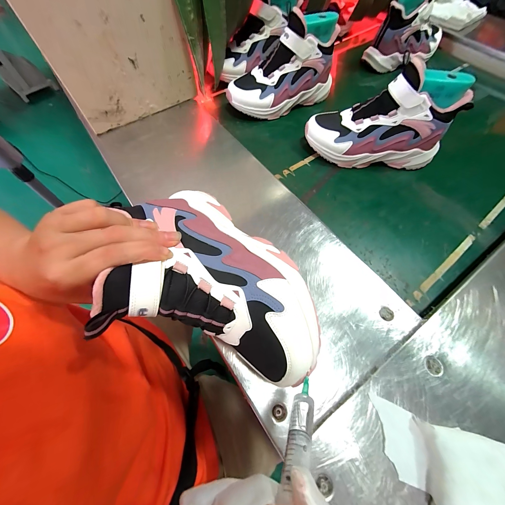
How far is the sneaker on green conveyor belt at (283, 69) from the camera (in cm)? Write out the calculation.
Opposite edges: (337, 13), (249, 116)
Actual size across the view ≈ 29.7 cm
Size in pixels = sqrt((337 - 249)^2 + (116 - 13)^2) = 135 px
Focal length ≈ 230 px
Distance from the camera = focal length * actual size / size in pixels = 230 * 29.7 / 135 = 50.6 cm
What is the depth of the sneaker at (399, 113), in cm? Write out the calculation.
Opposite edges: (329, 162), (472, 74)
Actual size across the view ≈ 31.1 cm
Size in pixels = sqrt((472 - 329)^2 + (162 - 74)^2) = 168 px
Distance from the camera = focal length * actual size / size in pixels = 230 * 31.1 / 168 = 42.6 cm
